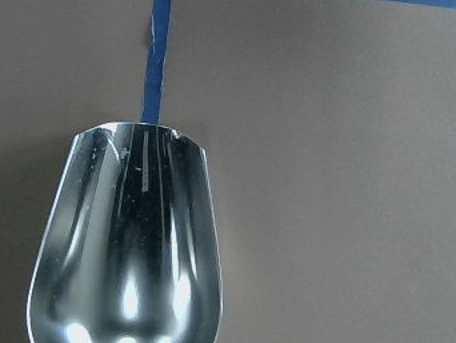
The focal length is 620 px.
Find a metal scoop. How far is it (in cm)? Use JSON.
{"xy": [126, 290], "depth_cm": 31.9}
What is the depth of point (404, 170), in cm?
35.5
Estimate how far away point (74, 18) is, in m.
0.345
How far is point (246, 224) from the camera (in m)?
0.352
